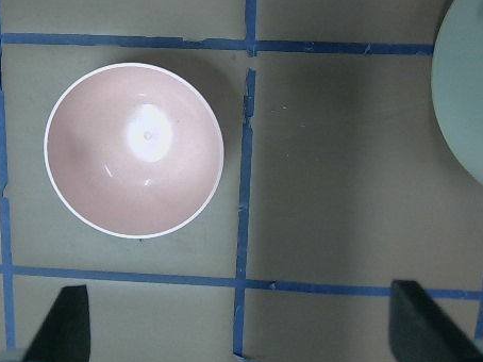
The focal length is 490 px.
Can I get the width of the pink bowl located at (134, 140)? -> 14.8 cm
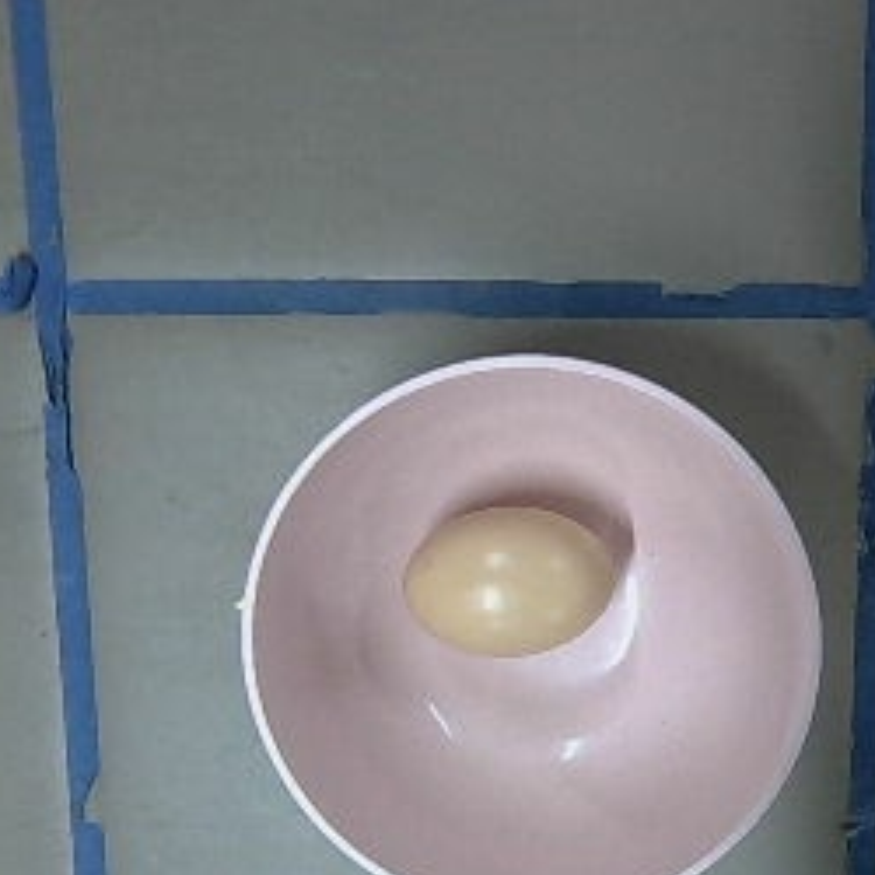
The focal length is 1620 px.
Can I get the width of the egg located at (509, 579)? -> 4.1 cm
